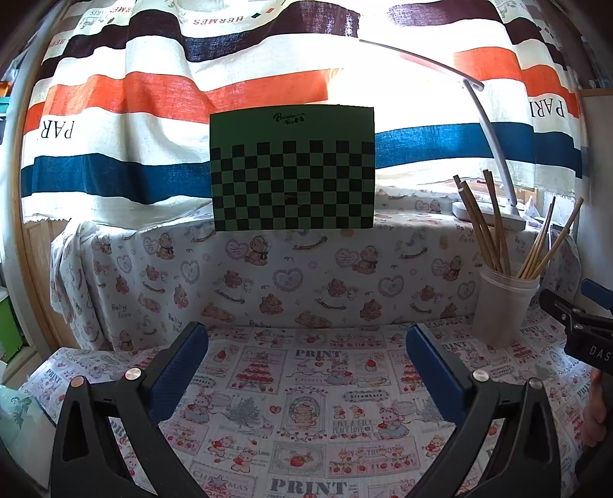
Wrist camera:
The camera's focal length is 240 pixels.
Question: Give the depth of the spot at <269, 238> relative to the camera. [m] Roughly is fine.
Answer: roughly 0.27 m

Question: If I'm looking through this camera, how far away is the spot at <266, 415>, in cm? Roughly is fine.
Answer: roughly 17 cm

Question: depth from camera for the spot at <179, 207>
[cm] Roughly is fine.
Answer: roughly 31 cm

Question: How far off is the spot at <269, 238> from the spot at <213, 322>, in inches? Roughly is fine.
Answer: roughly 6 in

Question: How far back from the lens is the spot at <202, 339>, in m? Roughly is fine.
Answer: roughly 0.10 m

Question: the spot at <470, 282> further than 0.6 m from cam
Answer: no

